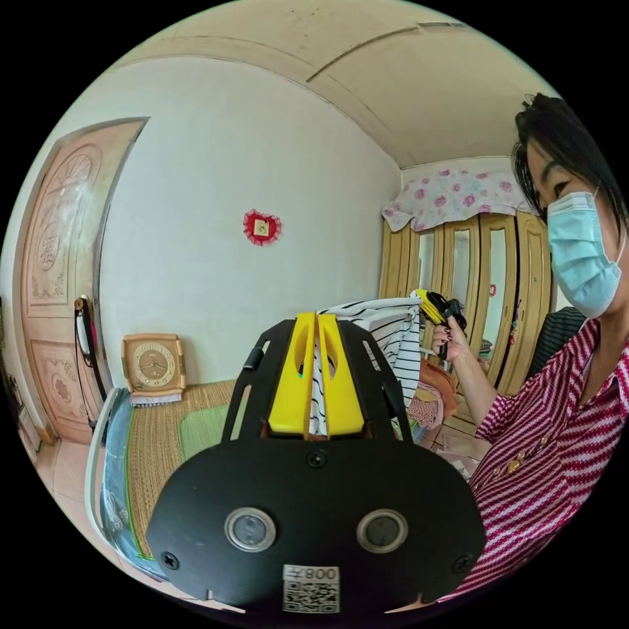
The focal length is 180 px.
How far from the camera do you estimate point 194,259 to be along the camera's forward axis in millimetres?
1056

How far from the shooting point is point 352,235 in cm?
208.5

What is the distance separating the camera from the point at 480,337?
159.4 cm

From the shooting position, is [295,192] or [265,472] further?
[295,192]

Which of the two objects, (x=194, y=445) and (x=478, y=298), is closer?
(x=194, y=445)

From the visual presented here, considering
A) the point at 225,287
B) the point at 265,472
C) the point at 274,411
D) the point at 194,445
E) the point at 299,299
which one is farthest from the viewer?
the point at 299,299

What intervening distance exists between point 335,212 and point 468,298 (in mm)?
1815

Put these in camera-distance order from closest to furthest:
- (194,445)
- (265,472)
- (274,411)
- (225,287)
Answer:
(265,472) < (274,411) < (194,445) < (225,287)

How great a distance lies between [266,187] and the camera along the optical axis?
128.8 centimetres

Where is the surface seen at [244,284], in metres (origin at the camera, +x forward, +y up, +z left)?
(1.337, 0.284, 0.571)

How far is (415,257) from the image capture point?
7.155 ft

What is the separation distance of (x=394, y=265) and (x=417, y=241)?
18.52 inches

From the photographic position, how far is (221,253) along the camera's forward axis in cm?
117.7

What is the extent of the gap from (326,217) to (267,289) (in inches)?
40.36

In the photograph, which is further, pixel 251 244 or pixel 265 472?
pixel 251 244

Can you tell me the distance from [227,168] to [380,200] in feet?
7.177

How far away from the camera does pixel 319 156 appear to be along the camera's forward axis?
5.028 feet

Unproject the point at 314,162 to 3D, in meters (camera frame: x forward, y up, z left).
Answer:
(1.515, 1.671, 0.042)

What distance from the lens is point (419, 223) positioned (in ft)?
6.648

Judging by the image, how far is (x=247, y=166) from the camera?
112.8 centimetres

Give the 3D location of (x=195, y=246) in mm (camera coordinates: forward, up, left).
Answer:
(1042, 516, 850)

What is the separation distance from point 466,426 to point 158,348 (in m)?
2.827

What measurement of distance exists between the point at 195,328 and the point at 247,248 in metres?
0.712
